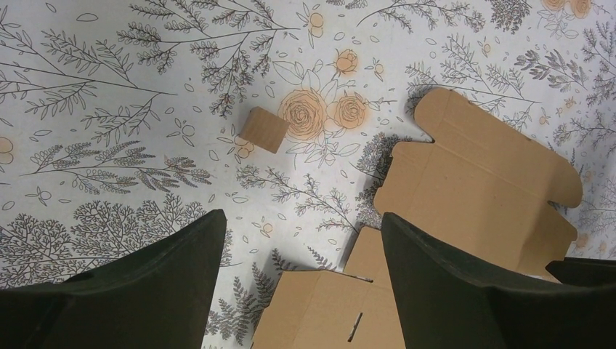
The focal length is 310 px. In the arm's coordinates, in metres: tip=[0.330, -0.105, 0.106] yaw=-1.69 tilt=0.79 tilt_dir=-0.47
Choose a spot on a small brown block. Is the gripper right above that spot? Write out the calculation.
Small brown block: pixel (264, 131)
Spot straight below the gripper: (263, 185)
Error right in the image ~ -0.005 m
Error up in the image ~ 0.041 m
Image right, in the arm's axes = (cos(yaw), sin(yaw)) = (cos(-1.69), sin(-1.69)) = (-0.119, -0.993)
Image up, in the arm's axes = (-sin(yaw), cos(yaw)) = (0.993, -0.119)
Move = error right * image right + error up * image up = -0.005 * (-0.119, -0.993) + 0.041 * (0.993, -0.119) = (0.041, 0.000) m
Goal = tip + move = (0.330, -0.105) + (0.041, 0.000) = (0.371, -0.105) m
Distance to move = sqrt(0.041**2 + 0.000**2) = 0.041 m
Lined up (within 0.02 m)? 0.041 >= 0.02, so no
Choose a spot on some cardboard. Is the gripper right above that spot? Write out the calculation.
Cardboard: pixel (471, 185)
Spot straight below the gripper: (263, 185)
Error right in the image ~ 0.207 m
Error up in the image ~ -0.010 m
Image right, in the arm's axes = (cos(yaw), sin(yaw)) = (cos(-1.69), sin(-1.69)) = (-0.119, -0.993)
Image up, in the arm's axes = (-sin(yaw), cos(yaw)) = (0.993, -0.119)
Move = error right * image right + error up * image up = 0.207 * (-0.119, -0.993) + (-0.010) * (0.993, -0.119) = (-0.035, -0.204) m
Goal = tip + move = (0.330, -0.105) + (-0.035, -0.204) = (0.295, -0.309) m
Distance to move = sqrt((-0.035)**2 + (-0.204)**2) = 0.207 m
Lined up (within 0.02 m)? 0.207 >= 0.02, so no
